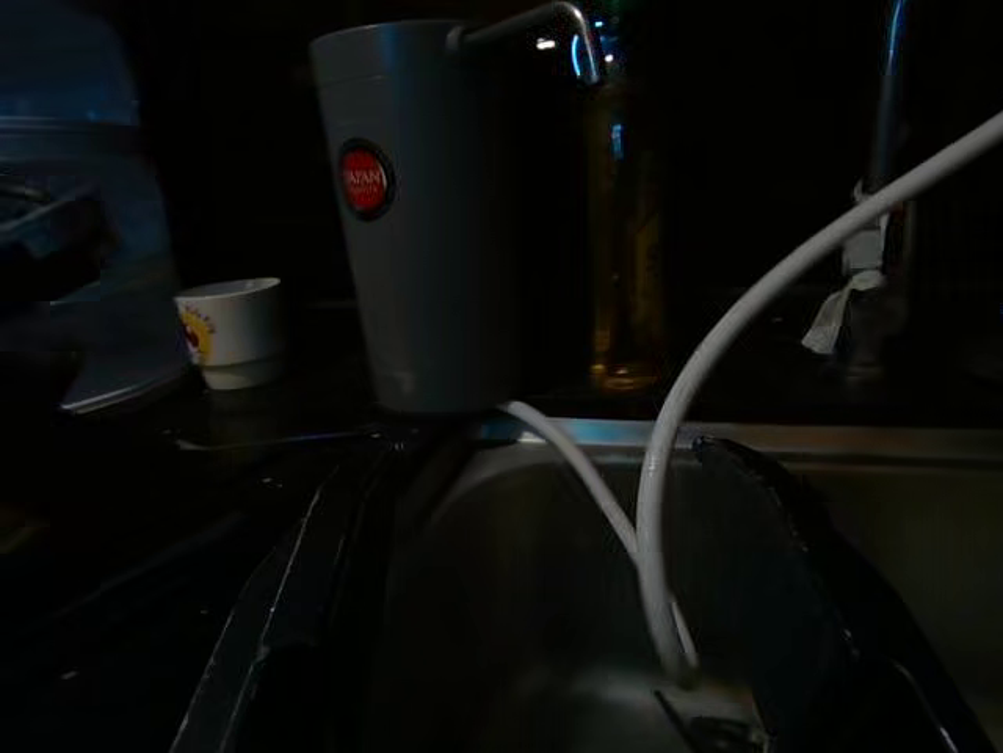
**Hey, how wide's the small white cup at pixel (229, 330)? Give it in inches. Digits only.**
2.9

**At what distance from the camera does the grey dispenser at pixel (425, 236) appear? Give it in inches. Digits only.**
15.5

